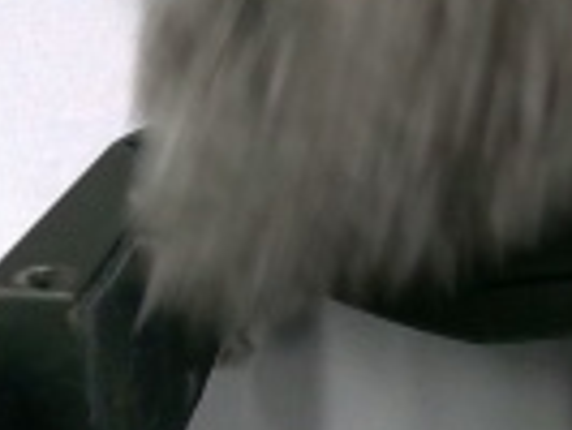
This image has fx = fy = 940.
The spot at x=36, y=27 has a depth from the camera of 5.2 inches.
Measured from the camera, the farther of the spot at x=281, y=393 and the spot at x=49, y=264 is the spot at x=281, y=393.
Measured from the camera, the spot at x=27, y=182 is 4.8 inches away.
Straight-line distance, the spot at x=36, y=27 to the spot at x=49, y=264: 2.9 inches.
